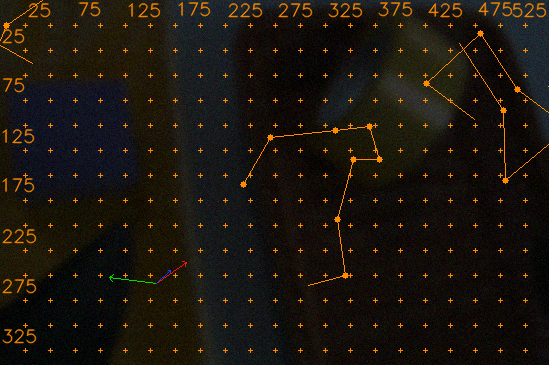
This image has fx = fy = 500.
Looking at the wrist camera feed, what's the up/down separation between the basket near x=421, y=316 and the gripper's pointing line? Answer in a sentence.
The basket near x=421, y=316 is 23.3 cm down.
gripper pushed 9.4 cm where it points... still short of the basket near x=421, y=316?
yes
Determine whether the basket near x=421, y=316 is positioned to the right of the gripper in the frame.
yes
